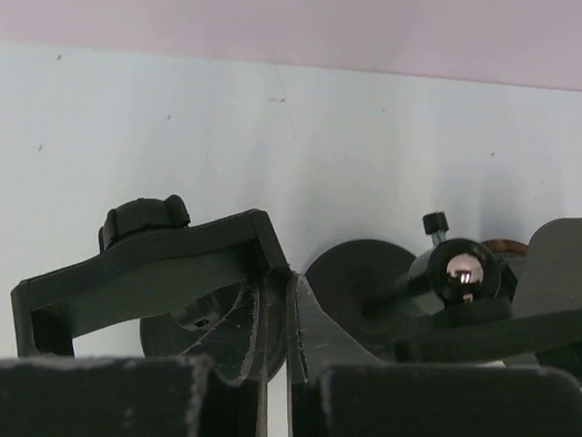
What's the depth to pixel [389, 57]? A rough figure will do.

approx. 38 cm

What's the depth to pixel [255, 144]? A rough figure will do.

approx. 37 cm

What's the depth to pixel [366, 244]? A rough figure will do.

approx. 33 cm

What's the depth to pixel [181, 271]? A rough figure will do.

approx. 12 cm

What's the depth to pixel [214, 138]? A rough figure will do.

approx. 37 cm

What's the depth to pixel [202, 69]? A rough figure will do.

approx. 39 cm

Pixel [254, 353] is how far from the camera? A rough figure will do.

approx. 8 cm

